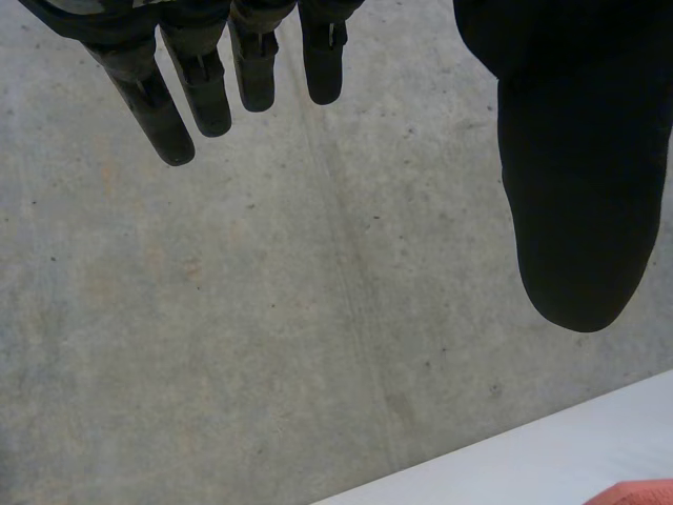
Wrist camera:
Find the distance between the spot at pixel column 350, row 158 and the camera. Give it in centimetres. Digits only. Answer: 74.6
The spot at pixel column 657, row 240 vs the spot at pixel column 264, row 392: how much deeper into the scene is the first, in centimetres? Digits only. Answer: 20.2
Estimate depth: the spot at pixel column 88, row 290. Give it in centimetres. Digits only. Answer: 63.0
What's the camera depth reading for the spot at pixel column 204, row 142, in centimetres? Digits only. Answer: 69.7
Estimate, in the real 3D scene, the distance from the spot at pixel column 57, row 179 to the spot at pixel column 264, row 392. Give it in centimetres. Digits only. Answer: 46.9
